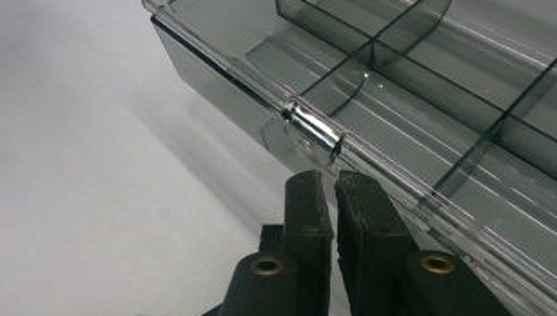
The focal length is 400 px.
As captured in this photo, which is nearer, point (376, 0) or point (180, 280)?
point (180, 280)

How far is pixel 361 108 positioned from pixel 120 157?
110 millimetres

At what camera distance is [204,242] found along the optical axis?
0.15m

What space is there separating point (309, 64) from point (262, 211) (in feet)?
0.26

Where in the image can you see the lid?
[454,80]

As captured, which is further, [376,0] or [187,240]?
[376,0]

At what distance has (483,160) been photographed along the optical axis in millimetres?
150

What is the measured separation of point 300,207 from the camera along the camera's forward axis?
86 mm

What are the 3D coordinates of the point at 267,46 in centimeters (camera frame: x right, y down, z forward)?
(-0.5, -5.7, 20.5)

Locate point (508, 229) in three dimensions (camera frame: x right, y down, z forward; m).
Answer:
(0.082, 0.025, 0.135)

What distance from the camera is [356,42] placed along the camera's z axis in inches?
7.01

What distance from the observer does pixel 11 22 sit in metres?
0.25

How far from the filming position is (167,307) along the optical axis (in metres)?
0.14

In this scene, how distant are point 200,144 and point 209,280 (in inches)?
2.46

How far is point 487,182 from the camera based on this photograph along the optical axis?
0.477ft

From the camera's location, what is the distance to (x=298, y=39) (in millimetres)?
203

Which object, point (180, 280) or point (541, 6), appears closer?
point (180, 280)

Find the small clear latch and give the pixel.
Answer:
(314,133)

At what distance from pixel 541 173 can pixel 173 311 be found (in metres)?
0.14
